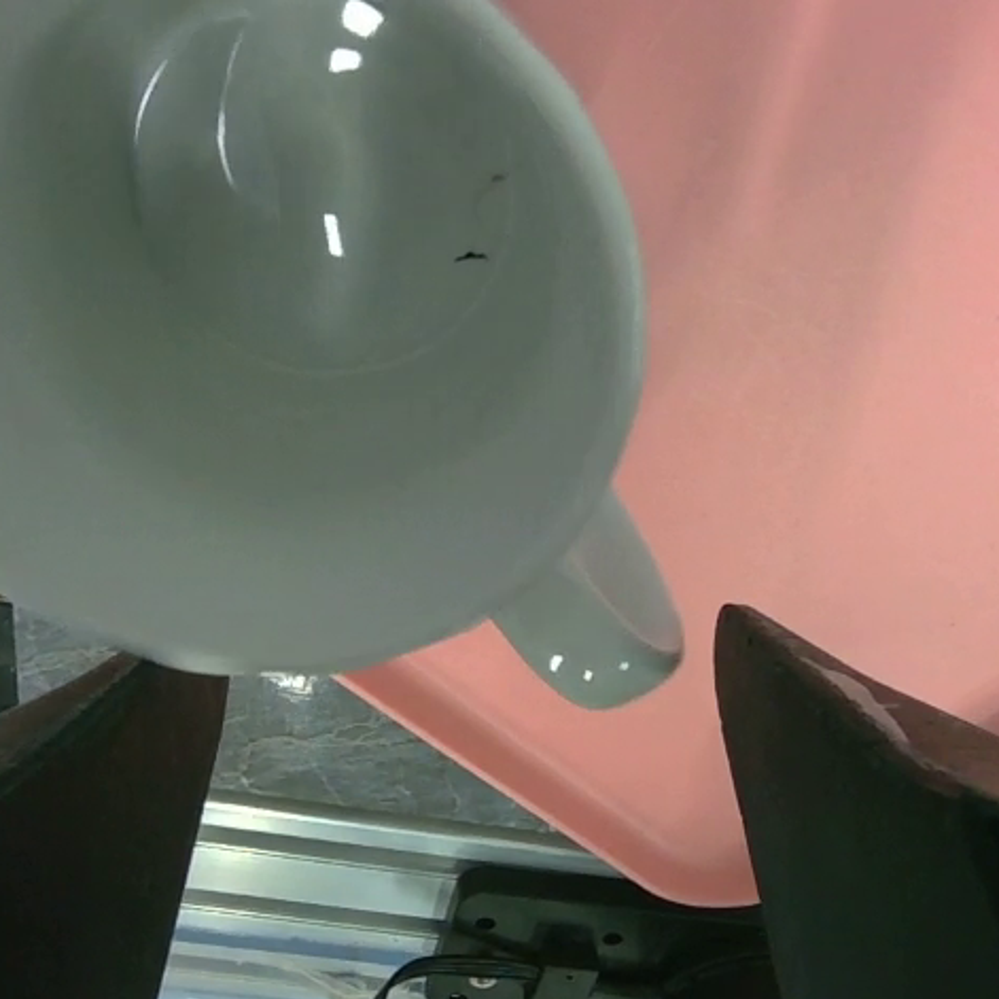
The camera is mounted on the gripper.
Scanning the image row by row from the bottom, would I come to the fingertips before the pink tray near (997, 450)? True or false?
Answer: True.
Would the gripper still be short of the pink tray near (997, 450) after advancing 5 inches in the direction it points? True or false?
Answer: false
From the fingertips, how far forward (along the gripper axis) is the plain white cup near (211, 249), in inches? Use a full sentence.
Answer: The plain white cup near (211, 249) lies ahead of the gripper tips, along the gripper axis, by 2.1 inches.
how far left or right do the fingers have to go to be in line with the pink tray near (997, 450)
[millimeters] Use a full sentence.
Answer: The lateral offset of the pink tray near (997, 450) from the gripper fingertips is 119 millimeters to the right.
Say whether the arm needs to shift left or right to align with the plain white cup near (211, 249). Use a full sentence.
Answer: With the gripper as reference, the plain white cup near (211, 249) sits to the left.
